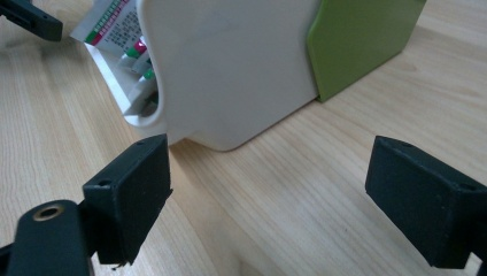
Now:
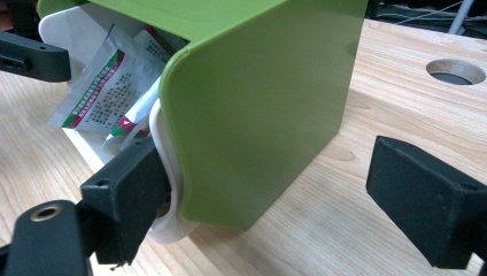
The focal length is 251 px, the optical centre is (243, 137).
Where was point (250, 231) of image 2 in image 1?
[327, 105]
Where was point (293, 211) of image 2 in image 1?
[362, 96]
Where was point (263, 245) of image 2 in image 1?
[338, 113]
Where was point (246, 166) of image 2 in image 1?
[350, 26]
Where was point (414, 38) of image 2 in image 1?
out of view
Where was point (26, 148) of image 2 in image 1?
hidden
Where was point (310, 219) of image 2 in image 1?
[377, 102]
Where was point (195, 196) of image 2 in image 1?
[322, 26]
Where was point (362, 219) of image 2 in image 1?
[421, 106]
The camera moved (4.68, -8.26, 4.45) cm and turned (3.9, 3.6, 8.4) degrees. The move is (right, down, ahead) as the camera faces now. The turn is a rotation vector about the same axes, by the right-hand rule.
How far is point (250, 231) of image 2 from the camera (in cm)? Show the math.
In image 1: (327, 105)
Lens distortion: small
With the camera's turn undone = (327, 105) rotated by (-3.9, -3.6, -8.4) degrees = (305, 112)
Shift in y = 112 - 231 = -119 px
Pixels from centre = 112 - 137 = -25 px
Depth = (focal length * move down - pixels from centre * move ahead) / shift = (251 * (-8.26) - (-25) * 4.45) / (-119) = (-2073.26 - (-111.25)) / (-119) = -1962.01 / (-119) = 16.5 cm
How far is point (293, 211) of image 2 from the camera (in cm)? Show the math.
In image 1: (362, 96)
Lens distortion: small
With the camera's turn undone = (362, 96) rotated by (-3.9, -3.6, -8.4) degrees = (336, 99)
Shift in y = 99 - 211 = -112 px
Pixels from centre = 99 - 137 = -38 px
Depth = (focal length * move down - pixels from centre * move ahead) / shift = (251 * (-8.26) - (-38) * 4.45) / (-112) = (-2073.26 - (-169.1)) / (-112) = -1904.16 / (-112) = 17.0 cm
